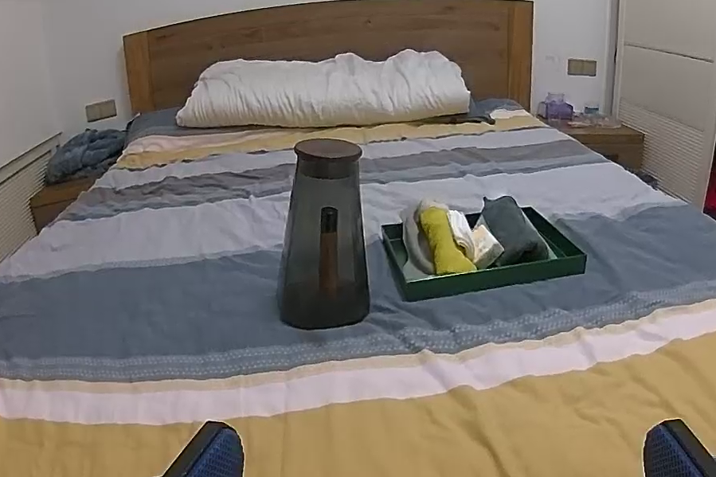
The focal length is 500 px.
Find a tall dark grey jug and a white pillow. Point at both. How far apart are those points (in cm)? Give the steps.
Tall dark grey jug: pixel (322, 287), depth ≈ 60.6 cm
White pillow: pixel (416, 85), depth ≈ 135.3 cm
Offset in the image plane ≈ 59.8 cm
Depth offset = 135.3 − 60.6 = 74.7 cm
Distance = √(offset in the image plane² + depth offset²) = √(59.8² + 74.7²) = 95.7 cm
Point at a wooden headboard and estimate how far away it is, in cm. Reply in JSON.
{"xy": [486, 35], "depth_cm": 170.3}
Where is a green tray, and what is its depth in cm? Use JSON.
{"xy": [565, 254], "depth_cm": 76.1}
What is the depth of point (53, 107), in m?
1.474
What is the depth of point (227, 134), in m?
1.298
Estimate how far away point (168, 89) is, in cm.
155.2
